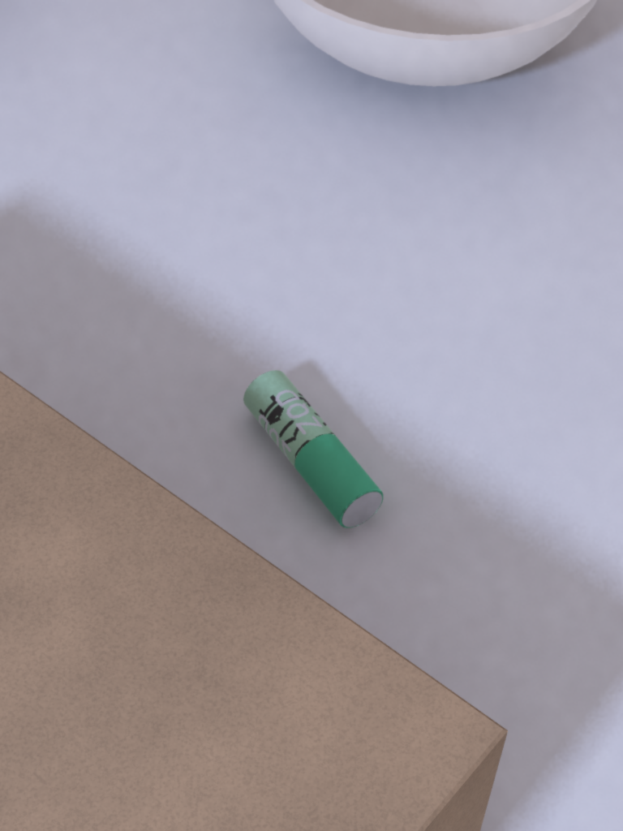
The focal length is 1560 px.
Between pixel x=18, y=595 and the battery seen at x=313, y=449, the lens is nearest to pixel x=18, y=595.
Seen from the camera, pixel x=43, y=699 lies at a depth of 12.4 in.
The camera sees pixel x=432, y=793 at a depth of 12.0 in.
